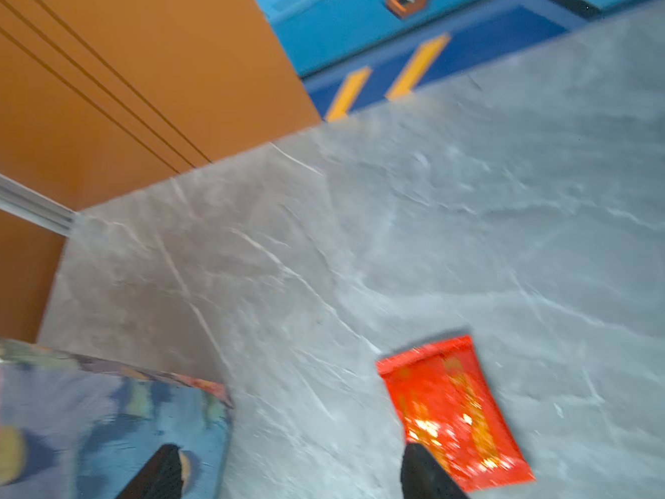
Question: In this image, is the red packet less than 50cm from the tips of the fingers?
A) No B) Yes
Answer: B) Yes

